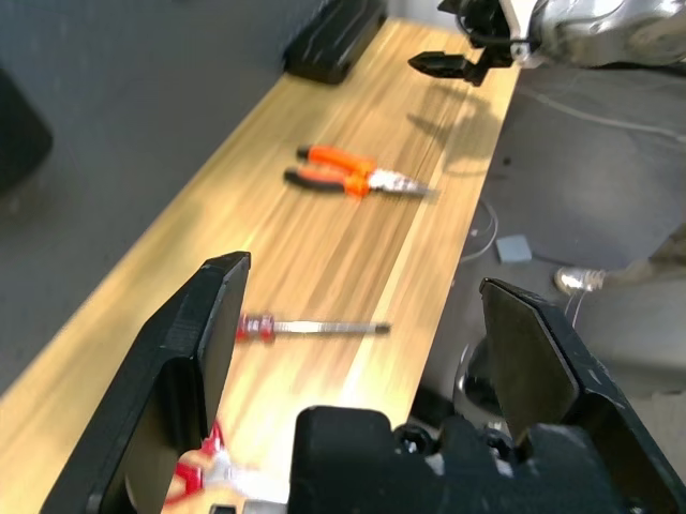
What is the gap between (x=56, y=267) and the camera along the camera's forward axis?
12.08 inches

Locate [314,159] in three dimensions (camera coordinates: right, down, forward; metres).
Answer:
(-0.030, -0.108, 0.453)

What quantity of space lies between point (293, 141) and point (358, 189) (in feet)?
0.362

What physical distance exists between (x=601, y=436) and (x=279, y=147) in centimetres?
44.3

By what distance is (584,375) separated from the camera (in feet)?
0.273

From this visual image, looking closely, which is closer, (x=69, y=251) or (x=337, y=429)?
(x=337, y=429)

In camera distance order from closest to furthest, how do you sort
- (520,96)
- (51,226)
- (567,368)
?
(567,368), (51,226), (520,96)

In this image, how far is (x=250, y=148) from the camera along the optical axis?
47.6 centimetres

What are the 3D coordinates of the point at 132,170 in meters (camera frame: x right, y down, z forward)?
(-0.172, -0.073, 0.346)

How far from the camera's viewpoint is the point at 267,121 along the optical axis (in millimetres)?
500

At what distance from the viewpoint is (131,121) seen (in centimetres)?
33.3

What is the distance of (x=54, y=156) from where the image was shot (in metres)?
0.283

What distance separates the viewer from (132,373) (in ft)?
0.252

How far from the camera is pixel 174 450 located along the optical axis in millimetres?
87

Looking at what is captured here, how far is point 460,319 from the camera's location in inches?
37.35

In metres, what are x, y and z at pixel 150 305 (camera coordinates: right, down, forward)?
(-0.169, 0.041, 0.374)

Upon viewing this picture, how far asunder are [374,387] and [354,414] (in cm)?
26.4

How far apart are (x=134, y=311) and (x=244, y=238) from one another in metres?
0.116

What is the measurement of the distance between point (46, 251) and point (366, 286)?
9.43 inches

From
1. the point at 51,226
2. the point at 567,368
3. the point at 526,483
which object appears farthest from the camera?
the point at 51,226

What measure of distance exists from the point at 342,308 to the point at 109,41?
263 mm
